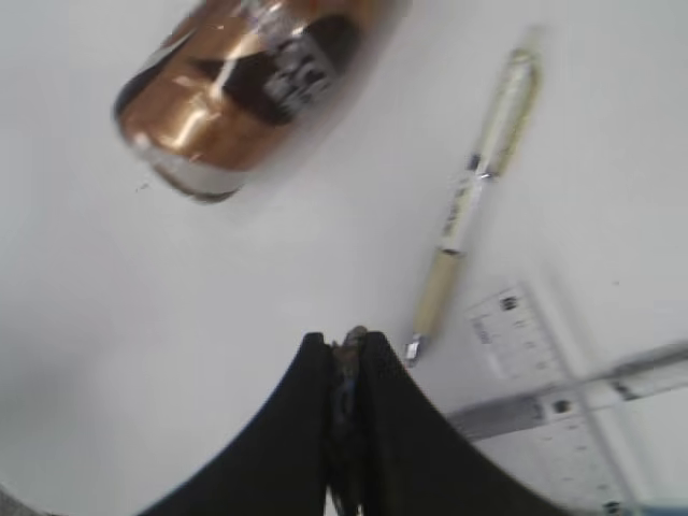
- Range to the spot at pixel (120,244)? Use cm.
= 25.9
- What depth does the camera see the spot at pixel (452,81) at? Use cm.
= 22.8
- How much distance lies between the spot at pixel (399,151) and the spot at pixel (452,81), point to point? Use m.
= 0.037
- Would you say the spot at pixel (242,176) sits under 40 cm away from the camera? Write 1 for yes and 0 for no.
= 1
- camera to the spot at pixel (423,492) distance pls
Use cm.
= 6.3
